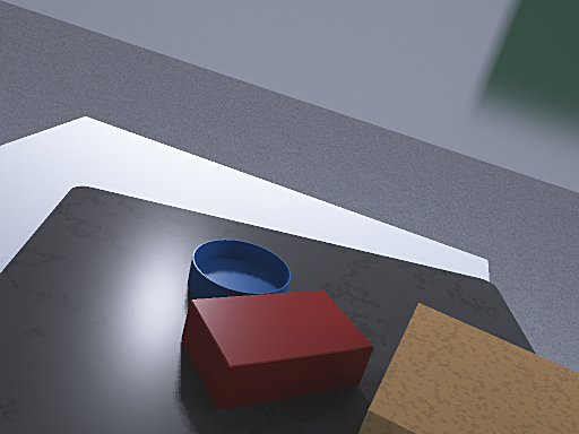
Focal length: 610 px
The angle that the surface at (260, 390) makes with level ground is 90°.
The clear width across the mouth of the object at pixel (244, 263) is 0.078 meters.
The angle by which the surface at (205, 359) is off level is 90°.
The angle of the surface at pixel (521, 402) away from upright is 90°.
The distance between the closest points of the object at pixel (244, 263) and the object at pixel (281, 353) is 0.014 meters.
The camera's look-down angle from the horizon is 24°.
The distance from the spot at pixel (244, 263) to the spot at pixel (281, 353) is 0.156 meters.
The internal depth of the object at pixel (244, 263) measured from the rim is 0.018 meters.
